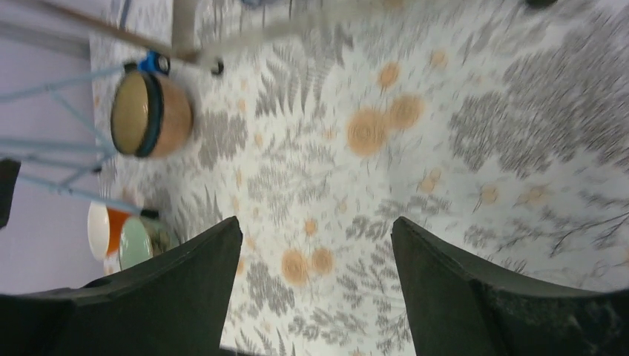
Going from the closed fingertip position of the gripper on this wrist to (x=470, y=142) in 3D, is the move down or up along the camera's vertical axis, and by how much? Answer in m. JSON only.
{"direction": "up", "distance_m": 0.049}

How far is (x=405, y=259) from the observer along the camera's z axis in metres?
0.13

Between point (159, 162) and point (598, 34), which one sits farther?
point (159, 162)

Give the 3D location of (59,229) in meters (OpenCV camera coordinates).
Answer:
(-0.579, 0.107, 0.712)

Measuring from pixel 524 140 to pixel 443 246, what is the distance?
0.17 metres

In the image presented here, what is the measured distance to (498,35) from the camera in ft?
0.78

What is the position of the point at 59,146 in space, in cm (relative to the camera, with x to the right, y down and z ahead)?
(-60.1, -8.2, 73.9)

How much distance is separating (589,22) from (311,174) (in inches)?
9.86

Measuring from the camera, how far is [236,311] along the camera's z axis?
430 millimetres

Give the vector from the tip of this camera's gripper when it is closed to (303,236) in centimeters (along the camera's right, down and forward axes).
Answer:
(-1.5, 4.2, 20.8)

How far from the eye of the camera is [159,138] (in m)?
0.43

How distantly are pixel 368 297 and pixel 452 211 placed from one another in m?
0.12

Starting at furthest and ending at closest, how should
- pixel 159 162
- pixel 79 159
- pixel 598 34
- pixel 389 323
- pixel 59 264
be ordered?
pixel 79 159
pixel 59 264
pixel 159 162
pixel 389 323
pixel 598 34

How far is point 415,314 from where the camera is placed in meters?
0.11

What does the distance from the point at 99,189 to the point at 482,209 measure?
824mm

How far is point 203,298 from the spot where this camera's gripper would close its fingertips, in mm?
63

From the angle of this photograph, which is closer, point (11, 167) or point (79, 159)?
point (11, 167)

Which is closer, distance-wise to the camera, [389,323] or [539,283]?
[539,283]

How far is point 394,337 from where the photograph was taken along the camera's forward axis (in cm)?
28.9

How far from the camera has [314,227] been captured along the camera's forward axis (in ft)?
1.14

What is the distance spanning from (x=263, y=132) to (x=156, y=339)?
0.34 metres

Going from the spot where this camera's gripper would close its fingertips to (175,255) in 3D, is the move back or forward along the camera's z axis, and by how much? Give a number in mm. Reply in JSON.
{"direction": "back", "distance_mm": 54}

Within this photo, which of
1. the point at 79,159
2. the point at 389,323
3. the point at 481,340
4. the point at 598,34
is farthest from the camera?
the point at 79,159

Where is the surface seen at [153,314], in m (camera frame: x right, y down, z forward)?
(-0.036, 0.029, 0.071)

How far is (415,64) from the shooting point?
27.7 centimetres

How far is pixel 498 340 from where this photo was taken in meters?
0.06

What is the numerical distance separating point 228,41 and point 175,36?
7.0cm
